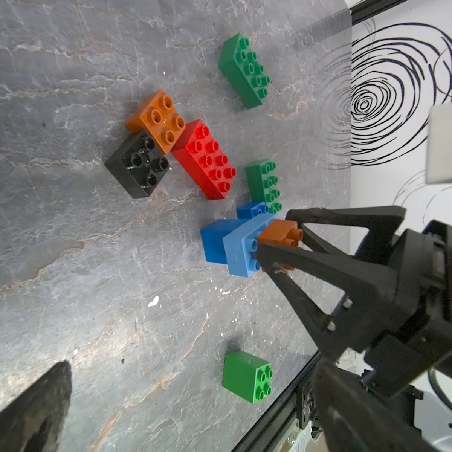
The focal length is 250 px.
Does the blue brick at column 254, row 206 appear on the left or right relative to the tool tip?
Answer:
right
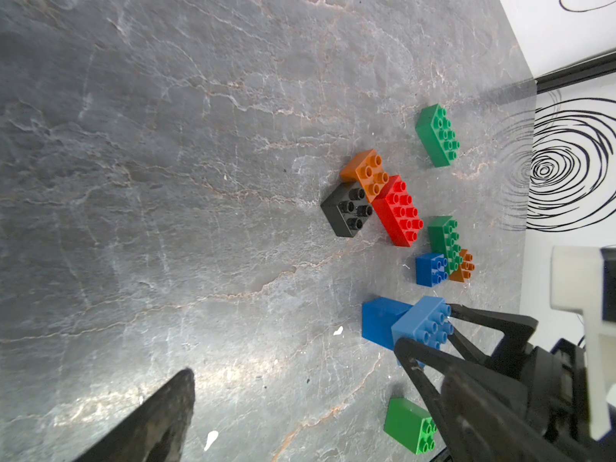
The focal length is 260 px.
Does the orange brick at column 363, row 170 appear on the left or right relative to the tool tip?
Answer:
right
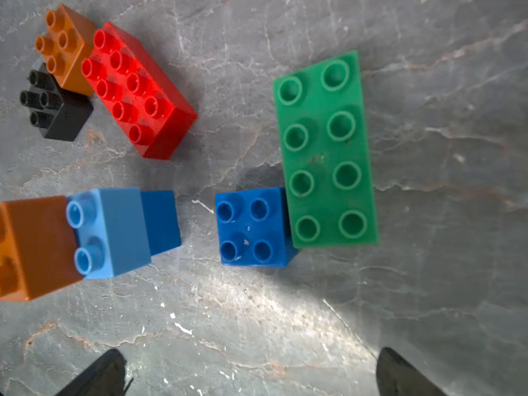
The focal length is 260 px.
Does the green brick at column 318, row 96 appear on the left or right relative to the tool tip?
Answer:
right
